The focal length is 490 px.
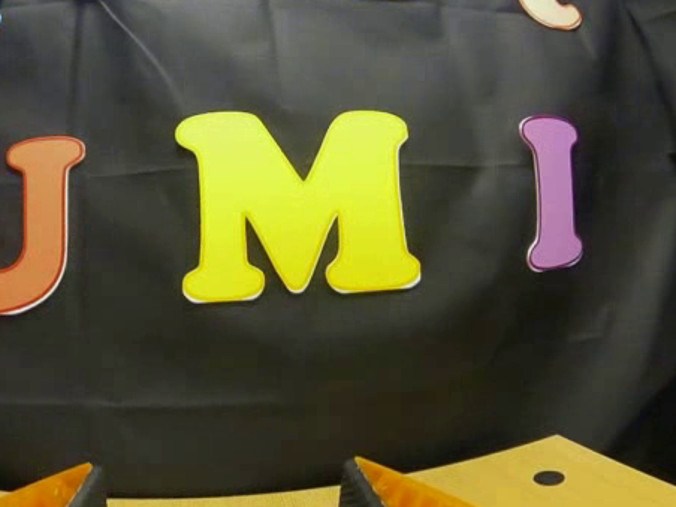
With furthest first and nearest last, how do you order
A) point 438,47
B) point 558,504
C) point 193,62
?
point 438,47 → point 193,62 → point 558,504

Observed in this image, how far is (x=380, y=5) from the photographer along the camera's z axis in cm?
75.8

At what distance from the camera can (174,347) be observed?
0.63 meters

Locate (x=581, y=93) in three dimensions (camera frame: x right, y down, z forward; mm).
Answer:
(525, -372, 862)

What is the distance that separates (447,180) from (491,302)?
23.7cm

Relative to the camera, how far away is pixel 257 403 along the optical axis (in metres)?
0.66

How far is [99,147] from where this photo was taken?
0.61m

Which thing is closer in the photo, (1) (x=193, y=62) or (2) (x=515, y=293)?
(1) (x=193, y=62)

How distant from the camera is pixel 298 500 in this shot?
617 millimetres

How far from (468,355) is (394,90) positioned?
0.50m

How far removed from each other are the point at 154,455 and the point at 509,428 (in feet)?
2.02

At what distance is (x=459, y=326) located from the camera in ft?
2.48

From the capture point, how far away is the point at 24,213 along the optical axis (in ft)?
1.89

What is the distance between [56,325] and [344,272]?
1.400 feet

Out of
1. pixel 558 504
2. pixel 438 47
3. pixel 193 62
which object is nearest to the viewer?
pixel 558 504

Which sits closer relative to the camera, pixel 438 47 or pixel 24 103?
pixel 24 103

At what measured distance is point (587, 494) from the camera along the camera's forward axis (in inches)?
22.17

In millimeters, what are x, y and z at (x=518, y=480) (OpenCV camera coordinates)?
(305, 391, 642)

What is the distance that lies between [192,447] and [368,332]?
0.33 metres

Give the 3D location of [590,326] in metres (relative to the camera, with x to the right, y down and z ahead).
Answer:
(0.508, 0.153, 0.849)

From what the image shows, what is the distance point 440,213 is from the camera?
2.490 feet

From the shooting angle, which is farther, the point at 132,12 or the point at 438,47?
the point at 438,47

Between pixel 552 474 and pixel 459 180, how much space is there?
0.56 m
